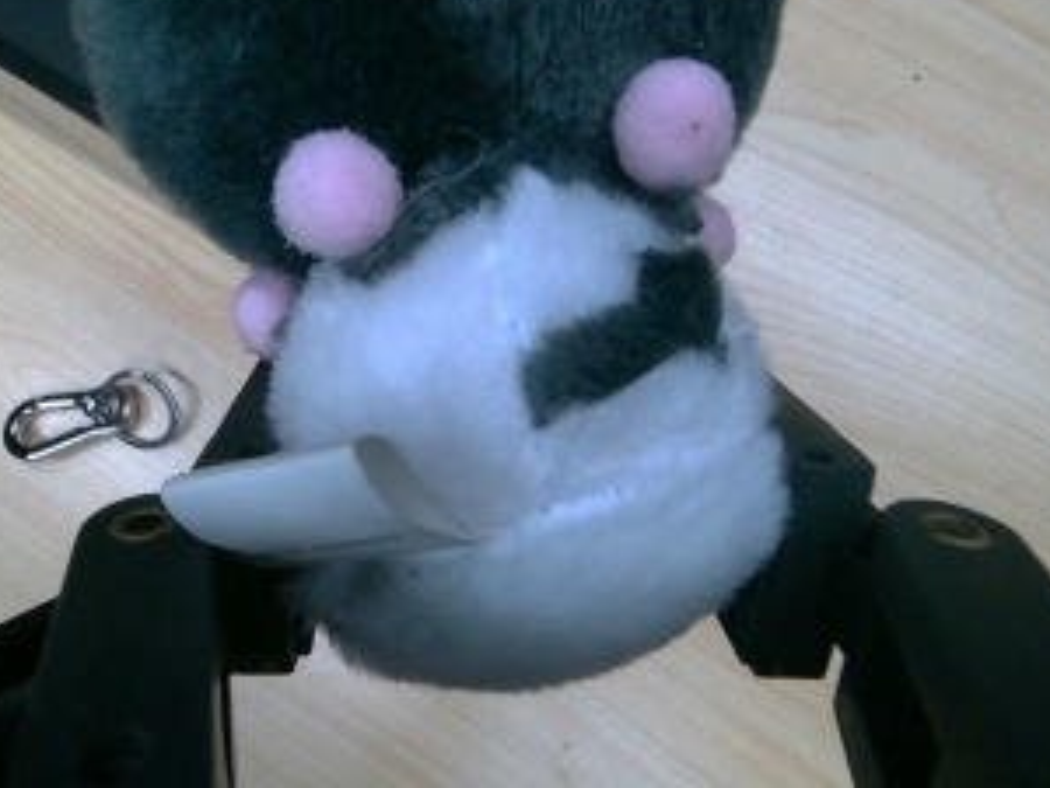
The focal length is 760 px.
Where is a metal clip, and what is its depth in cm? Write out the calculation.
Pixel: (106, 404)
Edge pixels: (10, 423), (177, 404)
Apparent size = √((177 − 10)² + (423 − 404)²) = 168 px
Physical size ≈ 6.1 cm
Depth = focal length × physical size / apparent size = 760 × 6.1 / 168 = 27.6 cm
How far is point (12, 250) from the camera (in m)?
0.281
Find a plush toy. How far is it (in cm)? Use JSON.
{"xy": [435, 120], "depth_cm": 6.4}
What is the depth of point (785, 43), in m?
0.261
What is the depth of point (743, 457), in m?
0.070
